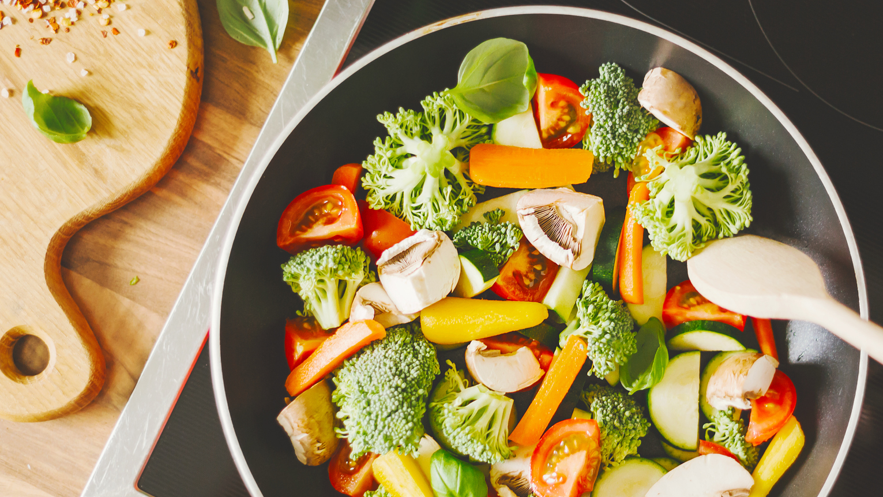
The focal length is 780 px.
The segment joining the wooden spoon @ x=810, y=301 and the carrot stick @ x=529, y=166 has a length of 0.131 meters.
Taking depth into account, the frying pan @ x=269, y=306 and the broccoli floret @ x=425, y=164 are 0.092 meters apart.
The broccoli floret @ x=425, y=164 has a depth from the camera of 0.333 meters.
